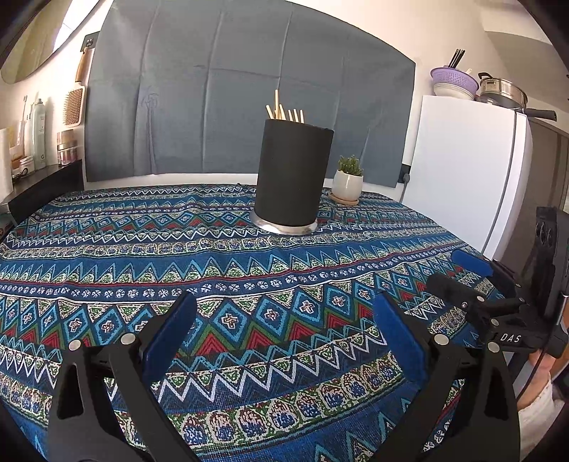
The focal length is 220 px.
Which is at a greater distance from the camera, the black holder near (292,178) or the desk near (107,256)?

the black holder

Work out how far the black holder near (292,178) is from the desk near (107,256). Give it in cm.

about 26.7 centimeters

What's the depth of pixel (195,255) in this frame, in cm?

about 24.0 centimeters

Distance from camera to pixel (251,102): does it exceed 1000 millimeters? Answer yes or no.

no

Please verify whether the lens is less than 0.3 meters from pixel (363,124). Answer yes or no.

no

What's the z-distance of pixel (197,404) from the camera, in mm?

about 95 millimeters

